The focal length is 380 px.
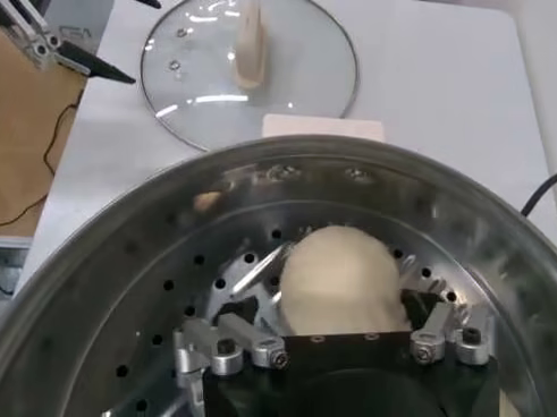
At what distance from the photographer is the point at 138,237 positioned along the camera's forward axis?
0.245 meters

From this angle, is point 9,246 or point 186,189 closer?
point 186,189

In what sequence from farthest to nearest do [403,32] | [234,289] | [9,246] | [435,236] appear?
1. [9,246]
2. [403,32]
3. [234,289]
4. [435,236]

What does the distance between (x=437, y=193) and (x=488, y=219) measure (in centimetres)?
3.1

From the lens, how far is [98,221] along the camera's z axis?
19.3 centimetres

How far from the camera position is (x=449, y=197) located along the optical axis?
0.674 feet

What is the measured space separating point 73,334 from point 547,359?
0.255 m

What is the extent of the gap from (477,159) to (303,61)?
0.845 feet

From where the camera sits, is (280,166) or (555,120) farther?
(555,120)

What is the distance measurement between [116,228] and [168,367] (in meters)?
0.103

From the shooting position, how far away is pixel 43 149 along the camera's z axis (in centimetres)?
132.7

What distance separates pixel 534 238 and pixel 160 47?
492 millimetres

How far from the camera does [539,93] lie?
48.2cm

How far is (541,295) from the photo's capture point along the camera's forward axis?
0.607 feet

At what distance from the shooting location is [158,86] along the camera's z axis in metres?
0.487

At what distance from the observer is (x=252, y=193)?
255 millimetres

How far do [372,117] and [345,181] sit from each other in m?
0.269

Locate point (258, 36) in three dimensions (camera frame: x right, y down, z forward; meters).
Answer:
(-0.023, -0.207, 0.456)

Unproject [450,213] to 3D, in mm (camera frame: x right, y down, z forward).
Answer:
(102, 3, 213)

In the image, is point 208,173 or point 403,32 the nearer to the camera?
point 208,173

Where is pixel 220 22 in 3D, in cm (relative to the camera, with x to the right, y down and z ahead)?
(-7.6, -25.0, 51.2)

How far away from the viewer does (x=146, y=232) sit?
0.246 m

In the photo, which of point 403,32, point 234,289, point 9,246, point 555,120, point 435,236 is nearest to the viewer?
point 435,236
